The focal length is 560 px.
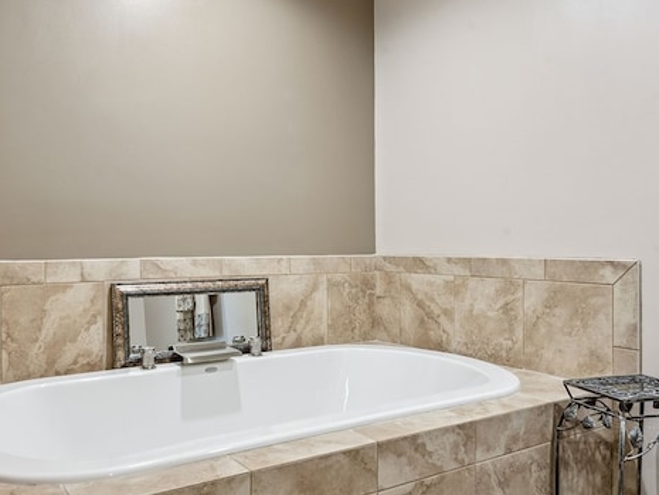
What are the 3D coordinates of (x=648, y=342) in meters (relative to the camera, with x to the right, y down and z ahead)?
(1.03, 0.31, 1.87)

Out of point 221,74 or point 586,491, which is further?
point 221,74

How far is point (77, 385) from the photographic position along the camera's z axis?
6.29ft

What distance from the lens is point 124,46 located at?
2233 millimetres

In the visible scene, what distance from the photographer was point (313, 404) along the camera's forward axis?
243 cm

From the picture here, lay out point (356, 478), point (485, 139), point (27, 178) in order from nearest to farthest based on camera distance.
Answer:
point (356, 478) → point (27, 178) → point (485, 139)

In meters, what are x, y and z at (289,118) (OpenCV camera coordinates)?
(-0.19, -0.62, 2.70)

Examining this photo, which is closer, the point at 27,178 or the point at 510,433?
the point at 510,433

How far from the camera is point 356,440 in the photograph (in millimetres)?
1330

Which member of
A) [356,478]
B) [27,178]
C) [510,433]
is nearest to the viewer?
[356,478]

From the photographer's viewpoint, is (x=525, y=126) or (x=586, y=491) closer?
(x=586, y=491)

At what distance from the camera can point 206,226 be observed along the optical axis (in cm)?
243

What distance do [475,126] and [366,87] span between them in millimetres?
730

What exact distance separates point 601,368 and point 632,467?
0.32m

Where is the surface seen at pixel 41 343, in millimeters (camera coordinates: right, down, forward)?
(-1057, 354, 2014)

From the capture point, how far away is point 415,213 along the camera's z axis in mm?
2752

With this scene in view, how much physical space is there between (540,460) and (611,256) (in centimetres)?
75

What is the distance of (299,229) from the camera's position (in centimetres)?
271

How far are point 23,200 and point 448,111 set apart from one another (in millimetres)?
1819

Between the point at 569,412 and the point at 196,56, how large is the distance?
1.98 m

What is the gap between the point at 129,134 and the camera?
2.24 m

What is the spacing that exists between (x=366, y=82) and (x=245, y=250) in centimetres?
113

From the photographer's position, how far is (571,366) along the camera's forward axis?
6.77ft
